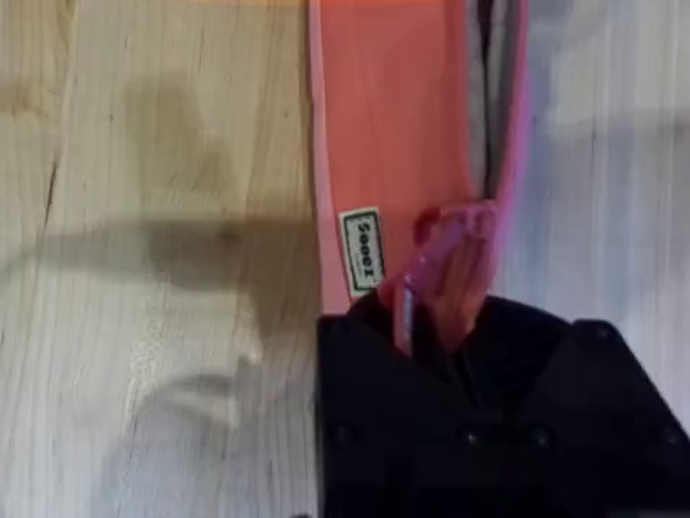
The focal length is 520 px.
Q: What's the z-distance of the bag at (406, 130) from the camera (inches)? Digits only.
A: 7.5
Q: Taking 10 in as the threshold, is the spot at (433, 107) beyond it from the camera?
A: no
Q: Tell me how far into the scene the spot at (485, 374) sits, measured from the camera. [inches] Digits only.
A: 6.2
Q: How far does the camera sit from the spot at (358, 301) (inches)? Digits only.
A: 6.7
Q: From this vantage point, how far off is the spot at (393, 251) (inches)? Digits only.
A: 7.7
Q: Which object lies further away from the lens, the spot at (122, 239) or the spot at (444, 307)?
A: spot at (122, 239)
